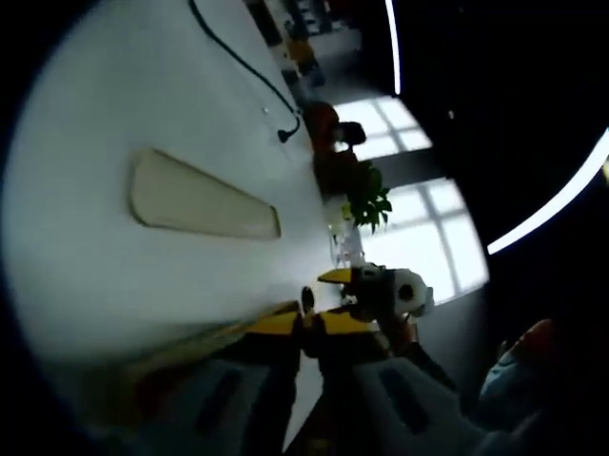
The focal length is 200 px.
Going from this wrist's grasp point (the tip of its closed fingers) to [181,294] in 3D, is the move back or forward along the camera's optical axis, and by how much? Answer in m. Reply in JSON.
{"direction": "back", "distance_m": 0.021}

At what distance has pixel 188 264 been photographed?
0.12 metres

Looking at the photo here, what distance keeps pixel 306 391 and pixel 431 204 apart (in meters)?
2.85

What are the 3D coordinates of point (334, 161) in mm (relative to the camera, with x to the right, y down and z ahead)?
(130, -344, 1025)

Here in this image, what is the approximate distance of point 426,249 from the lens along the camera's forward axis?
2.28m

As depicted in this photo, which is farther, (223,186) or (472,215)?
(472,215)

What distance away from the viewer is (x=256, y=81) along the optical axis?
0.36 meters

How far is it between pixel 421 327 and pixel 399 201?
1.72 m

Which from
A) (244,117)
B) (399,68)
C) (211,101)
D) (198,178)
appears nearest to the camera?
(198,178)

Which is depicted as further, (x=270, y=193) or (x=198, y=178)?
(x=270, y=193)

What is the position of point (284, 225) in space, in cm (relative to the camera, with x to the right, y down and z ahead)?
(-4.5, 0.1, 34.3)

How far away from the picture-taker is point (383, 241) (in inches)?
97.61

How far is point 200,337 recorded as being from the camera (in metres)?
0.10

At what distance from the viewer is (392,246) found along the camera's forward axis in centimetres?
242.6

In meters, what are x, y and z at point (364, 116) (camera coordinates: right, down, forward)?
(1.009, -2.006, 3.184)

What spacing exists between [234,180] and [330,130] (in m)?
1.24

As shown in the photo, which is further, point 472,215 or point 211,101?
point 472,215

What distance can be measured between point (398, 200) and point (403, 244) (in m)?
0.62

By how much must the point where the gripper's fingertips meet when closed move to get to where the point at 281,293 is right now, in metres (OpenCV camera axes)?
(-0.037, 0.042, 0.135)

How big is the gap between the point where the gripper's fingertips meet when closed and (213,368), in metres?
0.08

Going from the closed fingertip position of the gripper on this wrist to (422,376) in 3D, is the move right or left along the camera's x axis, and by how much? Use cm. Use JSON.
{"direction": "right", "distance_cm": 4.1}

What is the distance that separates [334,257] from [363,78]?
447.6cm

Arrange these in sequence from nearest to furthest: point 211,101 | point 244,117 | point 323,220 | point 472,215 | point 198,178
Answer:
point 198,178 < point 211,101 < point 244,117 < point 323,220 < point 472,215

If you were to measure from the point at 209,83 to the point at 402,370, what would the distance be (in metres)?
0.30

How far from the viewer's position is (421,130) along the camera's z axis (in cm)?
280.0

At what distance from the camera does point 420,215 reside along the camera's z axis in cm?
243.9

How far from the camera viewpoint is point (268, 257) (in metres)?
0.25
